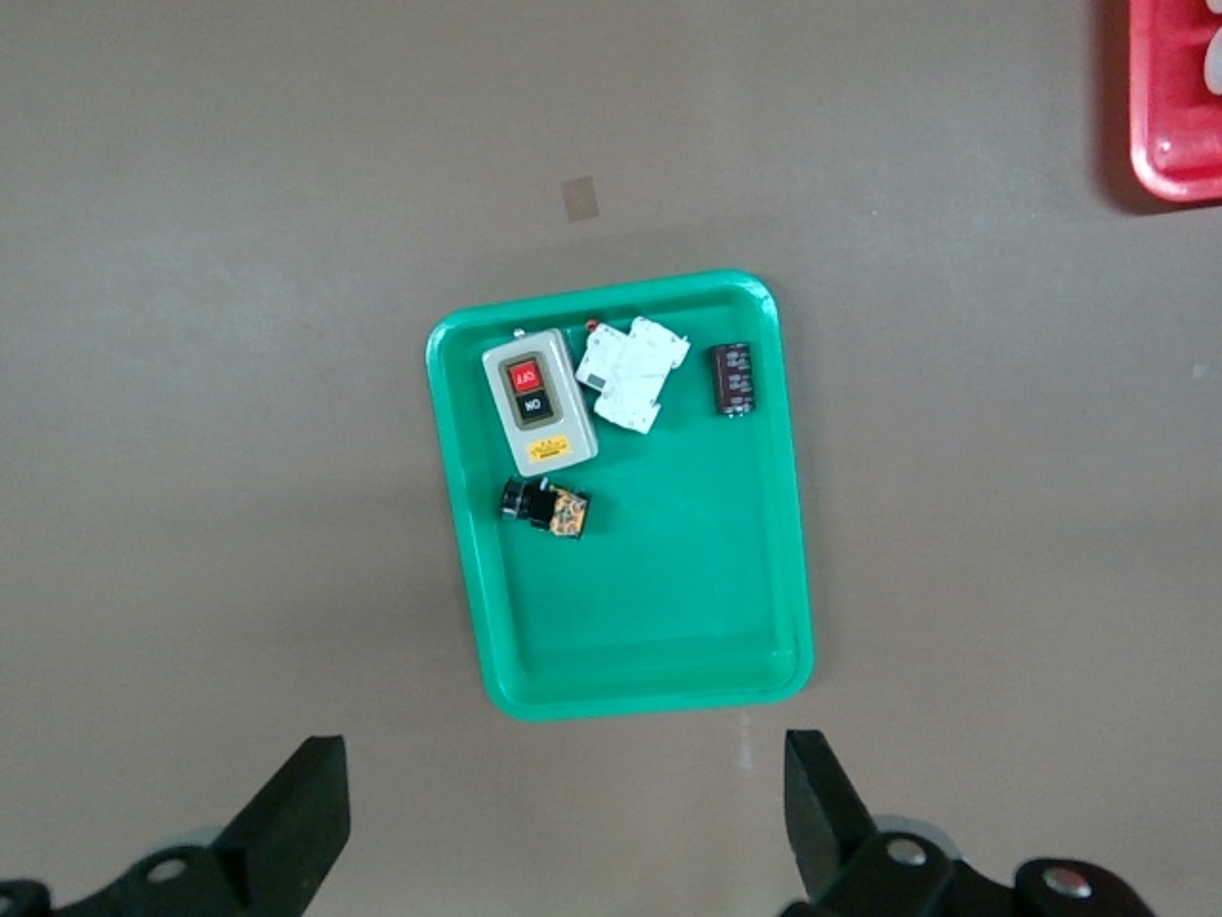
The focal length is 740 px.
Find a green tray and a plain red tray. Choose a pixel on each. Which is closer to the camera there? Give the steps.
Green tray: pixel (676, 606), depth ≈ 59.9 cm
Plain red tray: pixel (1173, 109), depth ≈ 49.9 cm
Depths: 49.9 < 59.9
Closer: plain red tray
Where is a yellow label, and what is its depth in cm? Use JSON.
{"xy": [548, 447], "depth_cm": 53.8}
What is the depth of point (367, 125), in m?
0.558
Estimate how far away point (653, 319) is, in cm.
56.2
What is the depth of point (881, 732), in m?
0.602
